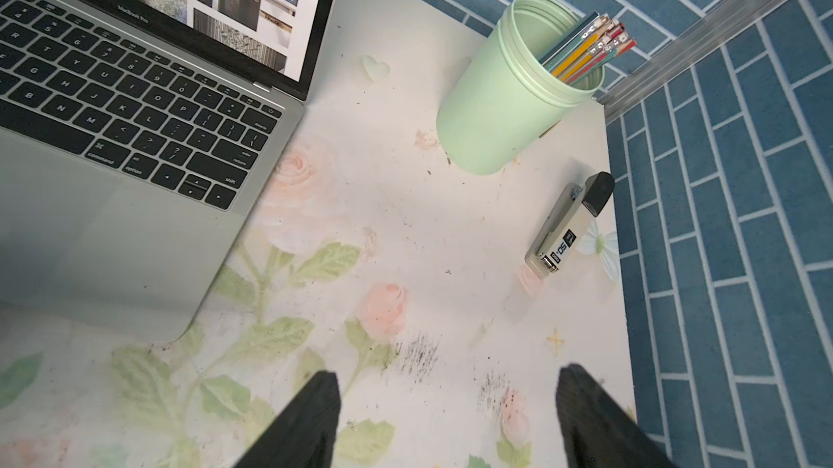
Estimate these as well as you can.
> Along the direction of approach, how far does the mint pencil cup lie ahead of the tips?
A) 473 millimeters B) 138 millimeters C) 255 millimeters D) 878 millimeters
C)
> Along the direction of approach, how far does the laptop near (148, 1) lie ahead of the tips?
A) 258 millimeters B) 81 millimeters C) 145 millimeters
A)
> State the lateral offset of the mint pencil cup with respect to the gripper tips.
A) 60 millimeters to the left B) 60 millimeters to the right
B)
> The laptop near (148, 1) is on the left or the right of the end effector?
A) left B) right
A)
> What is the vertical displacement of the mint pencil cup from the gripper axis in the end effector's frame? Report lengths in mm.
18 millimeters up
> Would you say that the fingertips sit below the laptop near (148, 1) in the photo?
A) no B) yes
B)
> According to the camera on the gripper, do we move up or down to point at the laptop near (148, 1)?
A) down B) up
B)
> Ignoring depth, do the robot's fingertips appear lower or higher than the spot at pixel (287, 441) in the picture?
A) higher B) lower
A)
